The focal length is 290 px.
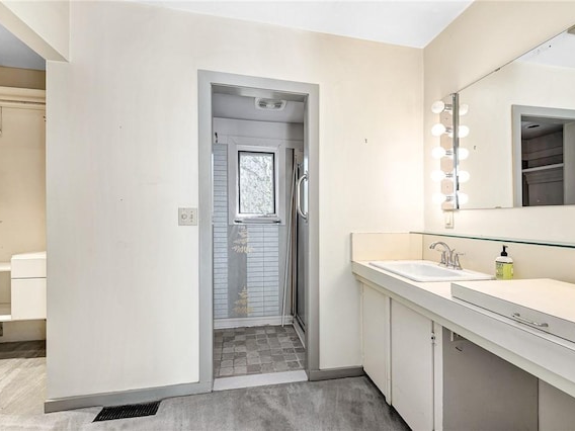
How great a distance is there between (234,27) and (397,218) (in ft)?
5.78

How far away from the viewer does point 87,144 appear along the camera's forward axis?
1746 mm

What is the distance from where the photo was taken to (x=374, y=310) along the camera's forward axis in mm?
1909

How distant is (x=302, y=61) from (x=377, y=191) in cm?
108

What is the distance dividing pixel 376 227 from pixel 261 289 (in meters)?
1.60

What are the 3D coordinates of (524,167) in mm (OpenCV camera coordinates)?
(1223, -248, 1492)

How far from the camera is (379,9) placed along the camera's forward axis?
72.0 inches

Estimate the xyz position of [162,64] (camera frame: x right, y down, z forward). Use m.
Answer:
(-0.79, -0.96, 1.83)

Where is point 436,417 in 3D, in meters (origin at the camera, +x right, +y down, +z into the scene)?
(0.68, 0.91, 1.31)

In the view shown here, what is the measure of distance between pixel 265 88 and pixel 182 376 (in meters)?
1.99

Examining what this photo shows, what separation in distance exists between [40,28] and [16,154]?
5.01ft

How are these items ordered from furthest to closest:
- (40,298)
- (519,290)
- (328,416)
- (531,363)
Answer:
(40,298) > (328,416) > (519,290) > (531,363)

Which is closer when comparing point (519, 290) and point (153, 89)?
point (519, 290)

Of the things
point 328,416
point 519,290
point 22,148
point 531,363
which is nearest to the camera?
point 531,363

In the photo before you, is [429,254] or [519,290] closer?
[519,290]

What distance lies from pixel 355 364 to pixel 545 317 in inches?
60.4

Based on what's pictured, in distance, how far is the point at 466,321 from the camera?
107 centimetres

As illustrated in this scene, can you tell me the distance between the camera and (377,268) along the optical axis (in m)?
1.80

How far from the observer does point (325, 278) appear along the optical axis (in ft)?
6.83

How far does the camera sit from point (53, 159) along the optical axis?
67.4 inches

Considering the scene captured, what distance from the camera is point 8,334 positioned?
2525 mm

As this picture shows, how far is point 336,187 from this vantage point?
2.10 metres

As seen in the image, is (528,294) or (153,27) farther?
(153,27)
